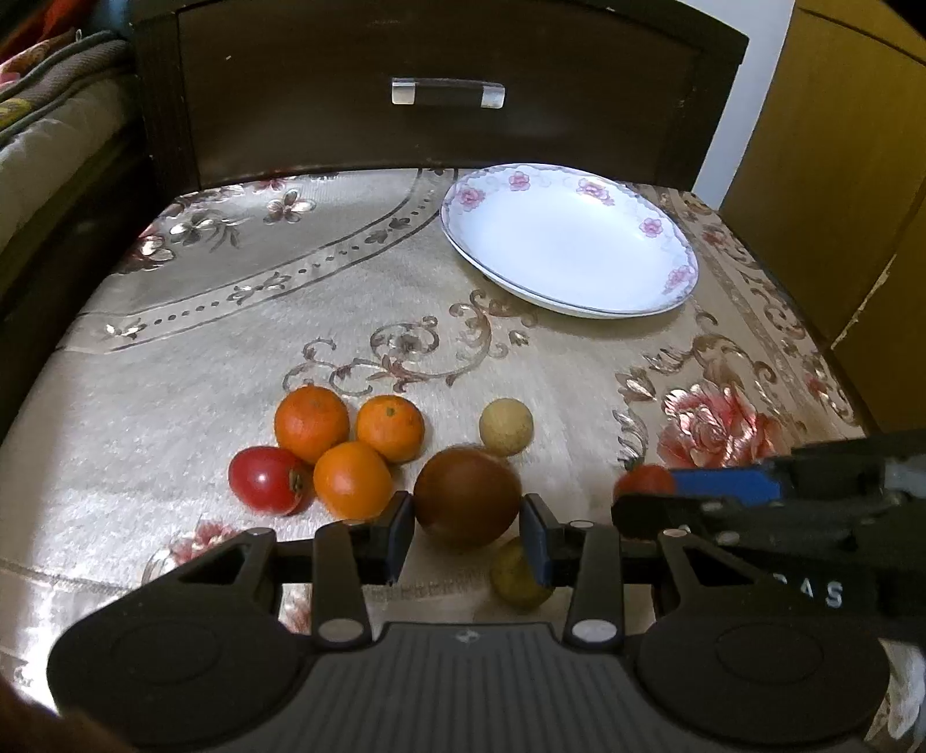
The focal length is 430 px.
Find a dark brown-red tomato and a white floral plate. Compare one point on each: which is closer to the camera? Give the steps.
Dark brown-red tomato: pixel (466, 497), depth ≈ 12.9 cm
White floral plate: pixel (570, 239), depth ≈ 30.0 cm
Comparison: 12.9 < 30.0
Closer: dark brown-red tomato
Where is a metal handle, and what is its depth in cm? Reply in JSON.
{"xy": [447, 94], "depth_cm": 27.4}
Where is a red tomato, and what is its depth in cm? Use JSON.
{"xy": [268, 479], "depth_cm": 15.5}
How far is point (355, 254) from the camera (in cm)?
27.6
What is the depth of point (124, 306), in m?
0.22
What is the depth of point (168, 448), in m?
0.18
